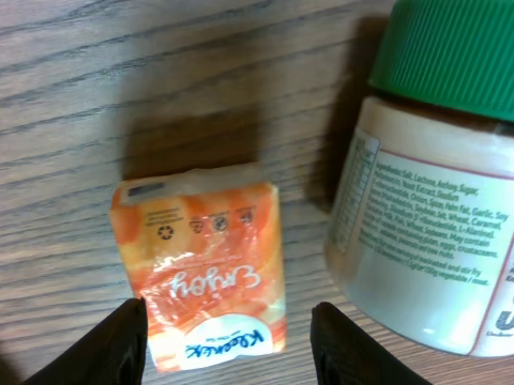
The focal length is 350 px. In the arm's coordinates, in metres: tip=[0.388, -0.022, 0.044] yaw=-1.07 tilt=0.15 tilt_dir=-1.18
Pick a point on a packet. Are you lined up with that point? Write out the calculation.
Packet: pixel (196, 219)
Going straight down, the gripper lands at: (227, 292)
Gap right in the image ≈ -0.009 m
Gap up in the image ≈ 0.024 m
Image right, in the arm's axes = (cos(yaw), sin(yaw)) = (cos(-1.07), sin(-1.07)) = (0.480, -0.877)
Image up, in the arm's axes = (-sin(yaw), cos(yaw)) = (0.877, 0.480)
Move = gap right × image right + gap up × image up = -0.009 × (0.480, -0.877) + 0.024 × (0.877, 0.480) = (0.017, 0.019) m
Goal = tip + move = (0.388, -0.022) + (0.017, 0.019) = (0.405, -0.003) m
Distance to move = √(0.017² + 0.019²) = 0.025 m
Lined up (within 0.02 m)? 0.025 ≥ 0.02, so no
